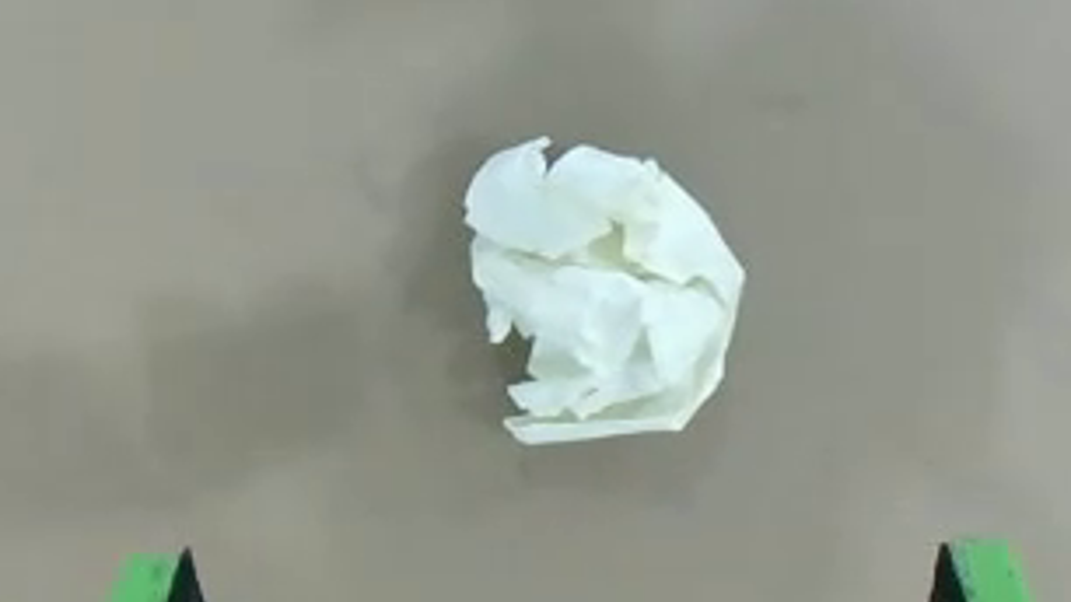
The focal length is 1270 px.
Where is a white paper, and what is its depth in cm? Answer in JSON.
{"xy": [600, 260], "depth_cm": 20.2}
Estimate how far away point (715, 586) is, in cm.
23.8
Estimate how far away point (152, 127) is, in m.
0.221
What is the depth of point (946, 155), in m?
0.225
